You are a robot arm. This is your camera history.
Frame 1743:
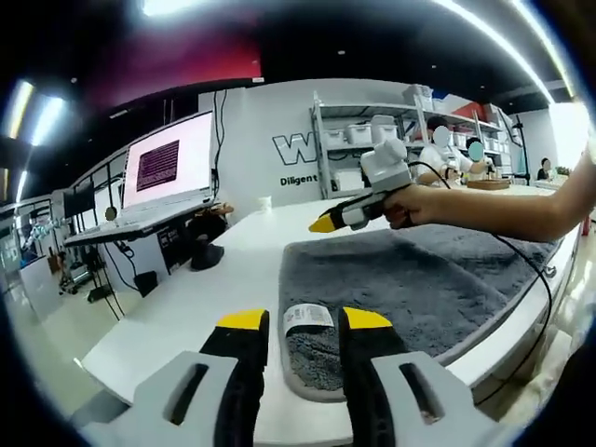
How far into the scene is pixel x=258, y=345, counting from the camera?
The camera is 0.07 m from pixel x=258, y=345.
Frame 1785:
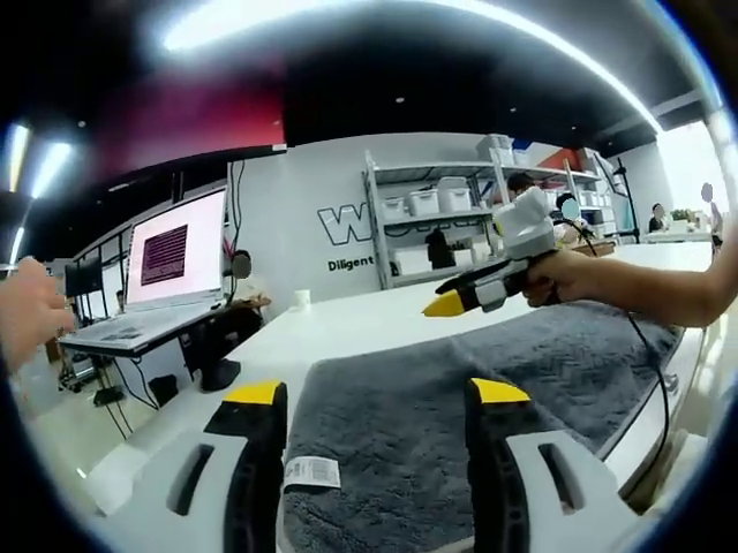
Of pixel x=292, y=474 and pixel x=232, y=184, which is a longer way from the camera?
Pixel x=232, y=184 is the more distant one.
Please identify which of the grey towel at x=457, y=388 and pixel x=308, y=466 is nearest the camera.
Pixel x=308, y=466, by the look of it.
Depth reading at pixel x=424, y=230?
Roughly 2.97 m.
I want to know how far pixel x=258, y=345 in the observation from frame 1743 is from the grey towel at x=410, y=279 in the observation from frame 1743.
I get 0.20 m.
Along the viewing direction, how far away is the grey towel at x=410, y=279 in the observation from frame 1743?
I'd estimate 0.20 m.
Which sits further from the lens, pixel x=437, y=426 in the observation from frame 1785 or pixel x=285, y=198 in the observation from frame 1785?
The farther one is pixel x=285, y=198 in the observation from frame 1785.
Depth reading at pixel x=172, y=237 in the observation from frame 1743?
It's 1.87 m away.
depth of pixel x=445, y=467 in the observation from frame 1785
It's 0.13 m away.
